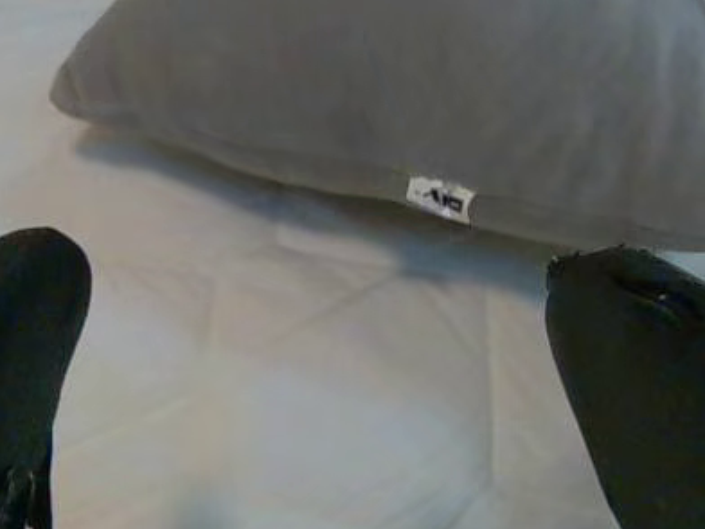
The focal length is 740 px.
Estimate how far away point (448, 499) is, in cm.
25.8
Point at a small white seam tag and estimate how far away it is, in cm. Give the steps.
Location: (446, 198)
Opposite edges: (406, 190), (469, 206)
Size in pixels = sqrt((469 - 406)^2 + (206 - 190)^2) = 65 px
Real size: about 2.2 cm
Depth = focal length * real size / size in pixels = 740 * 2.2 / 65 = 25.0 cm
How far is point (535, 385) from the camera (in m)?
0.283
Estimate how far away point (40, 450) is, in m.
0.085
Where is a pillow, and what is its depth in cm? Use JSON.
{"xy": [394, 8], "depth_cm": 24.3}
